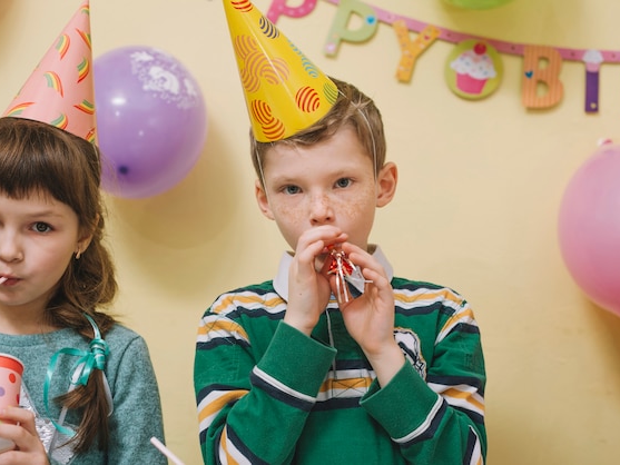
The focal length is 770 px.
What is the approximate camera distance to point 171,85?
5.23 ft

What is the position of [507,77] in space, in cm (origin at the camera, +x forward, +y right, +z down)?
(181, 46, -37)

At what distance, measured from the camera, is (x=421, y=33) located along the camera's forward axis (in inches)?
70.8

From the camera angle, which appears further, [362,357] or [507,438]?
[507,438]

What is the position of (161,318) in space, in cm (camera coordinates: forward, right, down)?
(177, -34, 20)

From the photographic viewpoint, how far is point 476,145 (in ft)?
5.91

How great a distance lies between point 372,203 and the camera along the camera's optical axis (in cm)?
111

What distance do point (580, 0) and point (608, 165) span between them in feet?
1.61

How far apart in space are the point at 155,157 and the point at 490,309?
32.3 inches

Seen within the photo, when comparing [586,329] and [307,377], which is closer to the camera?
[307,377]

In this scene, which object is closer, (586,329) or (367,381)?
(367,381)

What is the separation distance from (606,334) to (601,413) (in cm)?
18

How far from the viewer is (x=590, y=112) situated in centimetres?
181

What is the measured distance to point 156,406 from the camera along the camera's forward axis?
1.22 metres

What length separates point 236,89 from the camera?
1.80 meters

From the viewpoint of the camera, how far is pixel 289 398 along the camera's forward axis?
988mm

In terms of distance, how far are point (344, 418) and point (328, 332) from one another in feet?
0.42

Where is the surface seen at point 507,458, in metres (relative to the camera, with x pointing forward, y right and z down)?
(1.71, 0.44, 0.50)

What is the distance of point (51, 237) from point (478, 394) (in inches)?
26.1

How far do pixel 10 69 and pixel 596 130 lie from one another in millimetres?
1373

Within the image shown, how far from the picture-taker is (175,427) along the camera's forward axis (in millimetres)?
1724
